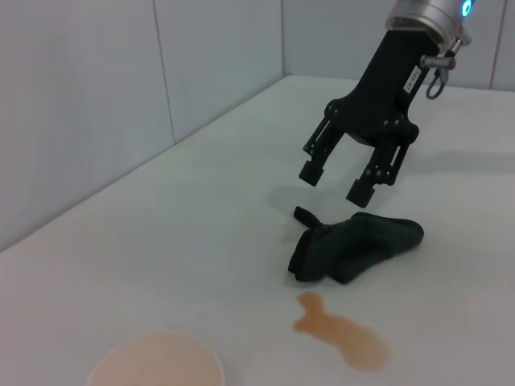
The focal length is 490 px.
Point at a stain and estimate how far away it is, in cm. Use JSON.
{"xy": [342, 338], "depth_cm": 38.4}
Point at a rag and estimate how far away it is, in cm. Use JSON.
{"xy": [354, 246], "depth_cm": 44.8}
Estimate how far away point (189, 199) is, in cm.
59.2
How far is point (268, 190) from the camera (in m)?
0.599
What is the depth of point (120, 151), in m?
0.637
